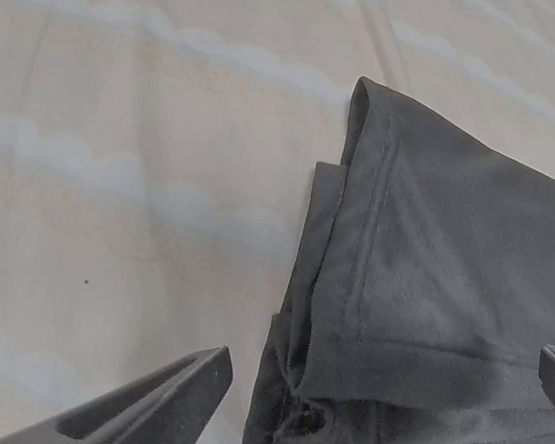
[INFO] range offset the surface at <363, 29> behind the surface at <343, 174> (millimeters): 43
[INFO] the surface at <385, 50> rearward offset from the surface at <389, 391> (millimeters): 67
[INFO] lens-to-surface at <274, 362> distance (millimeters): 114
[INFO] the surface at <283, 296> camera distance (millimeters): 126
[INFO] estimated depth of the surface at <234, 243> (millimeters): 129
